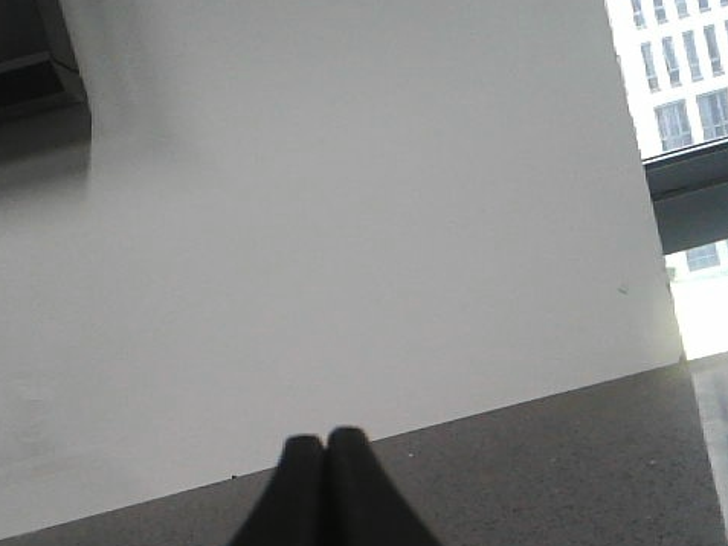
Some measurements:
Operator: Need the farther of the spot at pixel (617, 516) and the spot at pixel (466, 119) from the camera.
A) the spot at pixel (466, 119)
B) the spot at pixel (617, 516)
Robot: A) the spot at pixel (466, 119)
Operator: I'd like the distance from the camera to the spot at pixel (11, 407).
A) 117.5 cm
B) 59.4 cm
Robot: B) 59.4 cm
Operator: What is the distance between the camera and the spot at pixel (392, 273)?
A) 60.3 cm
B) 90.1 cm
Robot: A) 60.3 cm
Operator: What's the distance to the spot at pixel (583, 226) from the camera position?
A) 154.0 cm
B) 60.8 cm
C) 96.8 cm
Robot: B) 60.8 cm
